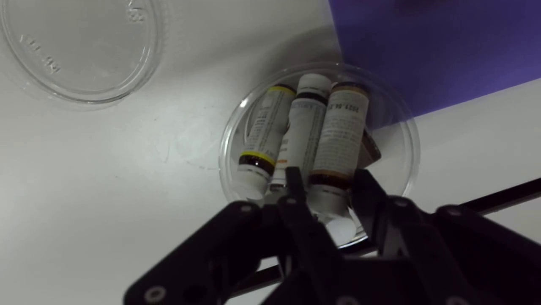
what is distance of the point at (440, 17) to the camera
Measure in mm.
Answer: 226 mm
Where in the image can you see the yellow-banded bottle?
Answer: (266, 131)
